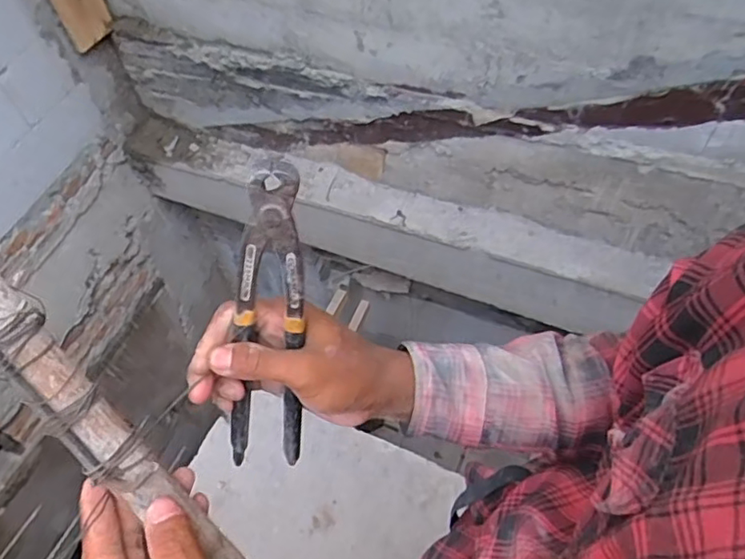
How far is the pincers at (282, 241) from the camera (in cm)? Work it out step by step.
Edge pixels: (291, 164), (286, 458)
Physical span ≈ 18.3 cm
Span in pixels = sqrt((291 - 286)^2 + (458 - 164)^2) = 294 px
Focal length ≈ 580 px
Depth = focal length * physical span / span in pixels = 580 * 18.3 / 294 = 36.1 cm
